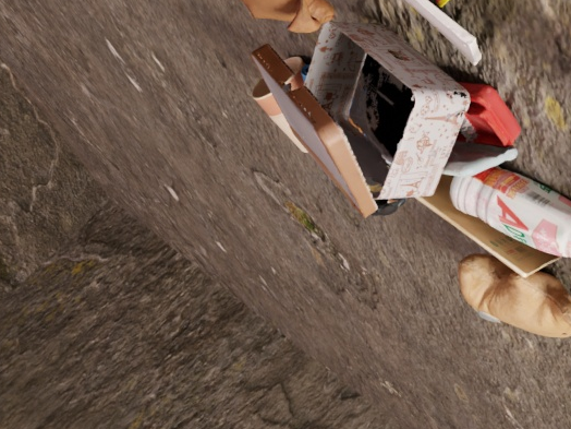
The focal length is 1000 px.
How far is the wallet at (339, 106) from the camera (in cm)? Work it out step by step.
Opposite edges: (353, 58), (353, 141)
Actual span: about 10.4 cm
Span in pixels = 141 - 58 = 83 px
Distance = focal length * actual span / span in pixels = 1000 * 10.4 / 83 = 125.3 cm
